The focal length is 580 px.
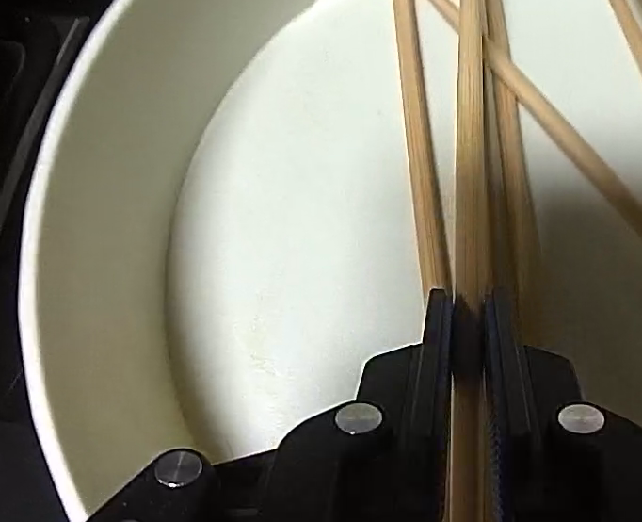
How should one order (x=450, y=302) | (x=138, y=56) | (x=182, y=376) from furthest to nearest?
1. (x=182, y=376)
2. (x=138, y=56)
3. (x=450, y=302)

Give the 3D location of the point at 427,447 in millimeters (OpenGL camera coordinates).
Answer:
(14, -27, -79)

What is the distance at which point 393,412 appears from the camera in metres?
0.089

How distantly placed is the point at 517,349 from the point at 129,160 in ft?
0.361

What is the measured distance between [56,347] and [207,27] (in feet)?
0.329

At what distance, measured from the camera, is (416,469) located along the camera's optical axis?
0.077 metres

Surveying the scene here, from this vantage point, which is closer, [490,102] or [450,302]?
[450,302]

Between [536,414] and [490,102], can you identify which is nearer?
[536,414]

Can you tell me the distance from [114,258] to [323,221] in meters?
0.061

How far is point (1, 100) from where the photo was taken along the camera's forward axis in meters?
0.227

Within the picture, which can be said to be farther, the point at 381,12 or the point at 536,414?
the point at 381,12

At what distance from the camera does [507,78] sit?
0.169m

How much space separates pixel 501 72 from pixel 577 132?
0.031m

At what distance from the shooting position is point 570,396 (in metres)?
0.087

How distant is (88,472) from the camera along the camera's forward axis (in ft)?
0.357

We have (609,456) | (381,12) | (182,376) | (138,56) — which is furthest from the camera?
(381,12)

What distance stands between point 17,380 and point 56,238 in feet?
0.349

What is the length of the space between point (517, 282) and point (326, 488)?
102mm

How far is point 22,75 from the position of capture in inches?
9.02

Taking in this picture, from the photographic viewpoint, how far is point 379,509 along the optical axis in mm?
76

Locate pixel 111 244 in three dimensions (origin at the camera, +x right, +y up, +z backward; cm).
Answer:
(-5.5, 0.2, -14.6)

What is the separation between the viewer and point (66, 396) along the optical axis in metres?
0.114

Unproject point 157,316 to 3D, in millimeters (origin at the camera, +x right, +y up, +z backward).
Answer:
(-48, -17, -165)
